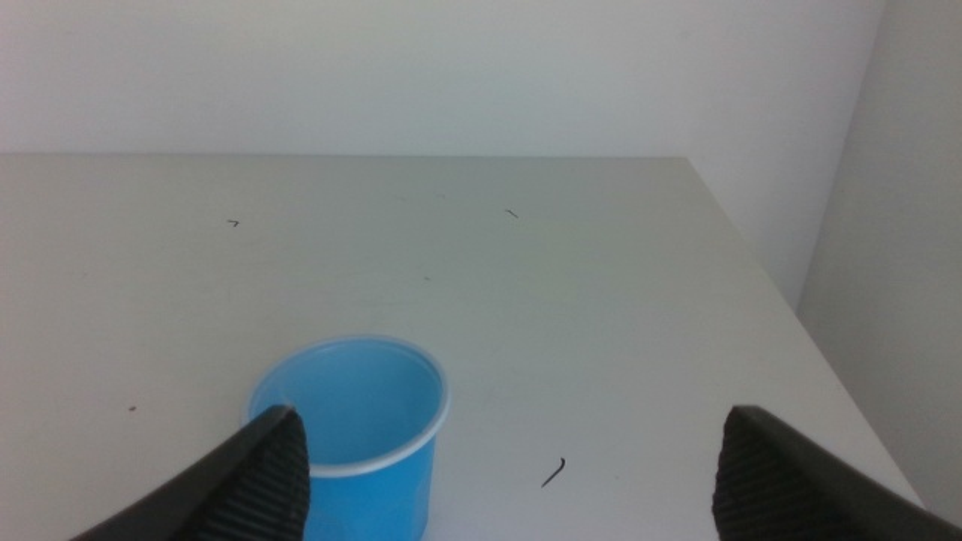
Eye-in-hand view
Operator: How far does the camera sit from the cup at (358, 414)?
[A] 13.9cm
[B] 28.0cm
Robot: [B] 28.0cm
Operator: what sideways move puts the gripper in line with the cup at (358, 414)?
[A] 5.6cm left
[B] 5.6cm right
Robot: [A] 5.6cm left
